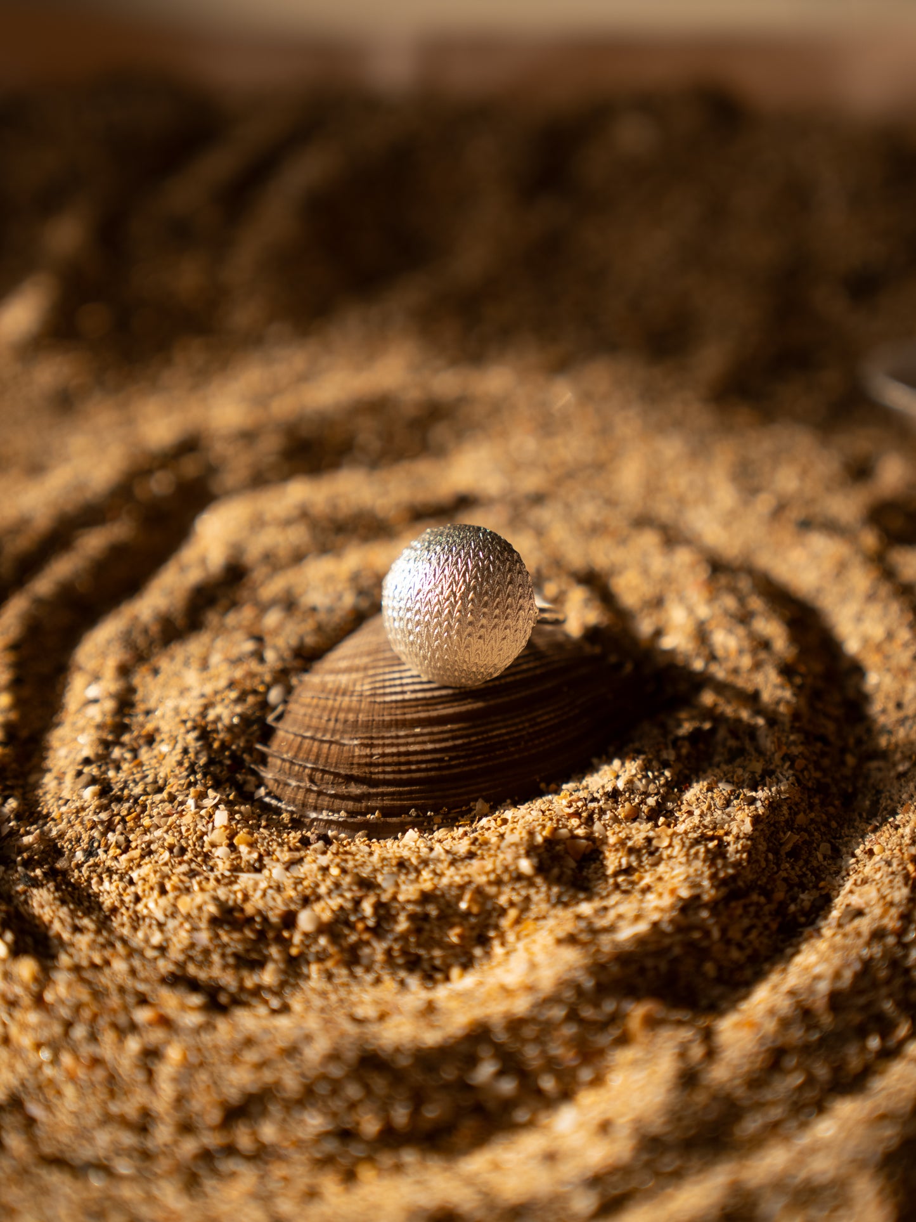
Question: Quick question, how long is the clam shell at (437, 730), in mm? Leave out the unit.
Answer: 38

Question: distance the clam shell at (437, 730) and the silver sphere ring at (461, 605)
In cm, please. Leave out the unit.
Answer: 1.6

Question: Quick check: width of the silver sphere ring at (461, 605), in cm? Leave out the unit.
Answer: 1.6

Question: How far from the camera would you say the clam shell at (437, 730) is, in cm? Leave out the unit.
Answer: 12.7

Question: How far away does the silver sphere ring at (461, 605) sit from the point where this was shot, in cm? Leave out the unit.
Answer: 11.8

